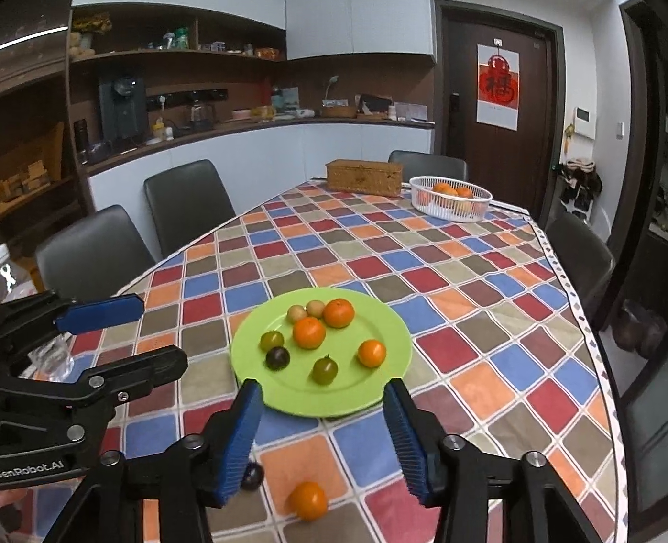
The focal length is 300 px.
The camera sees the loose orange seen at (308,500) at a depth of 18.1 cm.
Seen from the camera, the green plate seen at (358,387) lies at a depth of 29.9 cm.
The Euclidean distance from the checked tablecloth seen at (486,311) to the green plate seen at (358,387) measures 26.7 cm.
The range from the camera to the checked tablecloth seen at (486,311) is 43.3 cm.
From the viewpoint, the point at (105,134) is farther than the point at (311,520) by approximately 81.2 cm.
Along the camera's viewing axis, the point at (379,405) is 29.2 cm out.
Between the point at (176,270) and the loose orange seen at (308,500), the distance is 53.0 cm.
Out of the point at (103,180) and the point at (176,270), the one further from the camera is the point at (103,180).
